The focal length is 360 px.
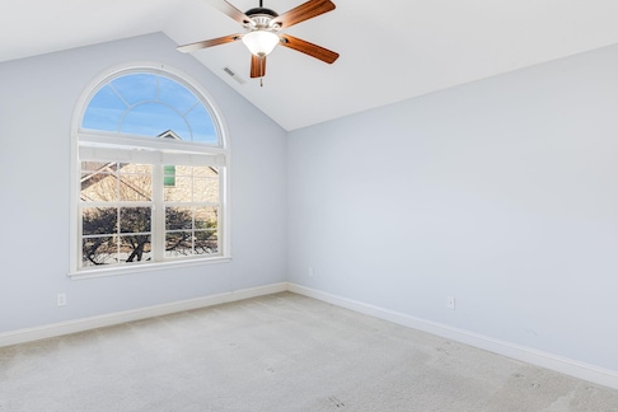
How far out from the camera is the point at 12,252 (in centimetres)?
319

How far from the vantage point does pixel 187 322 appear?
3898 millimetres

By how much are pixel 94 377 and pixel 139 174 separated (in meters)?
2.36

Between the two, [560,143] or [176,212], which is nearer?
[560,143]

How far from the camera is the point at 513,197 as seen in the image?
3.24 m

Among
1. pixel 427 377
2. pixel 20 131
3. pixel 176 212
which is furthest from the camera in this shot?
pixel 176 212

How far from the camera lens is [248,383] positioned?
2.59 m

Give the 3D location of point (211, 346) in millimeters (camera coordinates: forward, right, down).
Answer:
(3256, -914, 1314)

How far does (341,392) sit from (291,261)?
9.68ft

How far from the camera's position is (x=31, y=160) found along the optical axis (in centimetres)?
332

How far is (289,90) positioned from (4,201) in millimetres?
3197

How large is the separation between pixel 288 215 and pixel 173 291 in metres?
2.00

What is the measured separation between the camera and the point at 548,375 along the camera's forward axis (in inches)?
113

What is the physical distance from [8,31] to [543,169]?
4337 millimetres

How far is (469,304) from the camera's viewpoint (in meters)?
3.48

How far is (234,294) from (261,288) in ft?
1.45

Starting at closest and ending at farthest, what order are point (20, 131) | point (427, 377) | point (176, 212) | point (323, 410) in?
1. point (323, 410)
2. point (427, 377)
3. point (20, 131)
4. point (176, 212)

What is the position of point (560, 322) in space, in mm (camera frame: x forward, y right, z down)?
(2965, 1964, 923)

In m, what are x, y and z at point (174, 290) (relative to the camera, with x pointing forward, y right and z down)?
(4.27, -1.65, 1.04)

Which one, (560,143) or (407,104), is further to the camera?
(407,104)

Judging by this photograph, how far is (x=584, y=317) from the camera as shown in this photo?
2857 millimetres

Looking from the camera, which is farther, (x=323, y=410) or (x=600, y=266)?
(x=600, y=266)

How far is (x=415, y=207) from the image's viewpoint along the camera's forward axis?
3.93 meters
